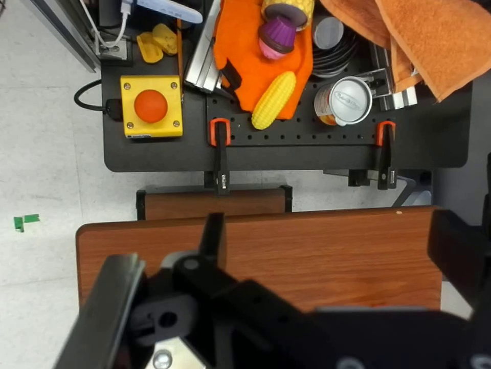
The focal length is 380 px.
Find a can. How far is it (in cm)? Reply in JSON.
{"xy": [343, 100], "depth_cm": 52.9}
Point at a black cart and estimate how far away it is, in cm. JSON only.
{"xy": [293, 159], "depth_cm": 58.9}
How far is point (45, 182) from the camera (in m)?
1.182
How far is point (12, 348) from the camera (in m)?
1.213
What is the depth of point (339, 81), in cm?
51.7
